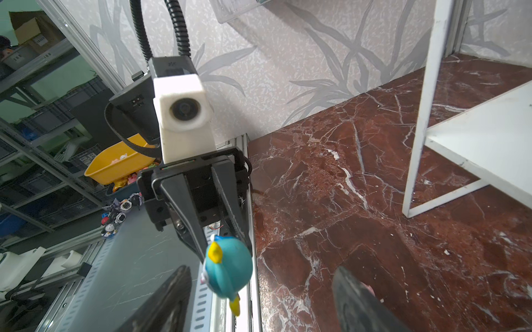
How far is it from the fingertips to the teal-capped figurine? around 16 mm
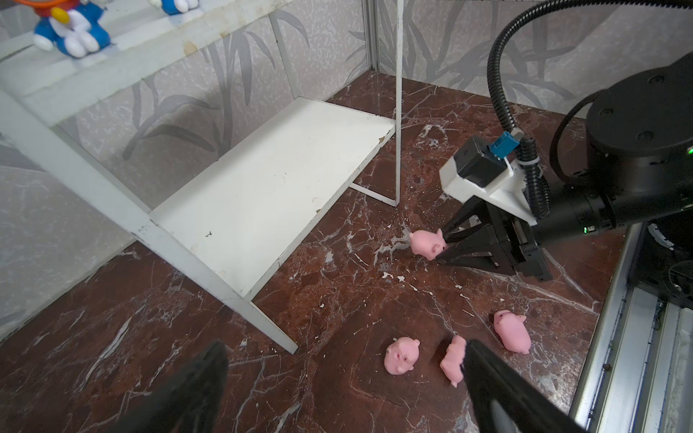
How far is it from the fingertips to the pink pig @ [509, 323]? around 289 mm
